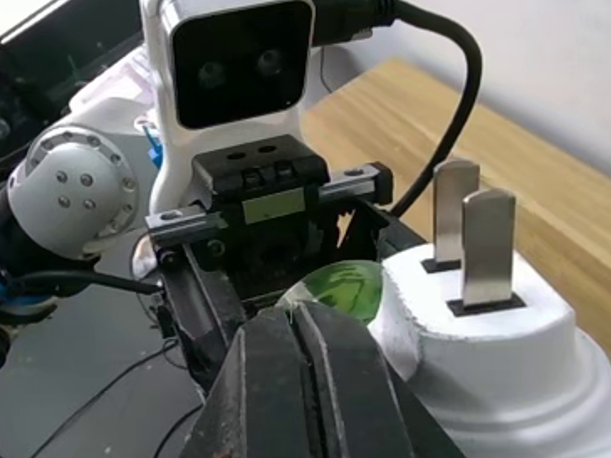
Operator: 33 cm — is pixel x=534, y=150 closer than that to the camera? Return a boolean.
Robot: false
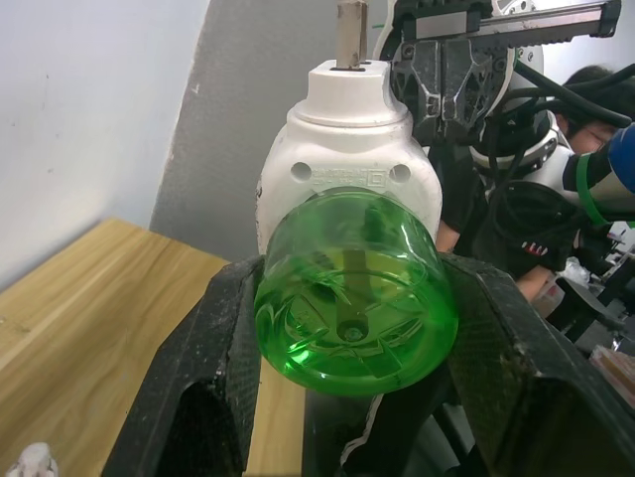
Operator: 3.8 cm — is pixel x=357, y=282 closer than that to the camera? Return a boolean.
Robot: false
